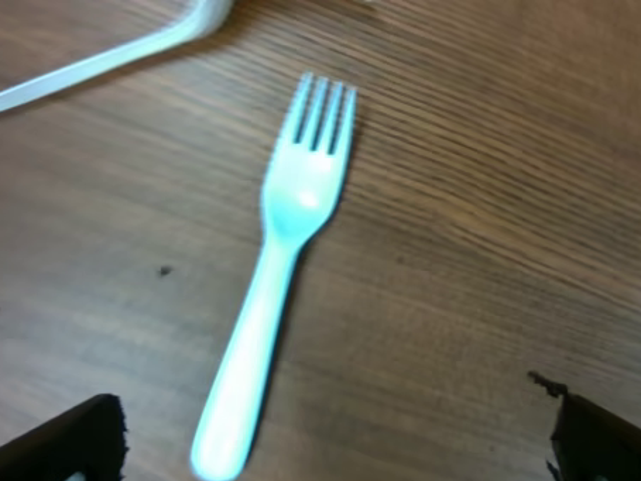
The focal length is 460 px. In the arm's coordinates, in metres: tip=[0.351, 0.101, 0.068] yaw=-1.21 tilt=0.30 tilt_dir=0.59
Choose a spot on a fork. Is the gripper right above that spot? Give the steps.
Fork: pixel (305, 169)
Going straight down, the gripper lands at: (355, 311)
Offset right in the image ≈ -0.018 m
Offset up in the image ≈ 0.053 m
Image right, in the arm's axes = (cos(yaw), sin(yaw)) = (cos(-1.21), sin(-1.21)) = (0.353, -0.936)
Image up, in the arm's axes = (-sin(yaw), cos(yaw)) = (0.936, 0.353)
Move = offset right × image right + offset up × image up = -0.018 × (0.353, -0.936) + 0.053 × (0.936, 0.353) = (0.043, 0.036) m
Target = tip + move = (0.351, 0.101) + (0.043, 0.036) = (0.394, 0.137) m
Length of the move = √(0.043² + 0.036²) = 0.056 m
Lined up (within 0.02 m)? 0.056 ≥ 0.02, so no
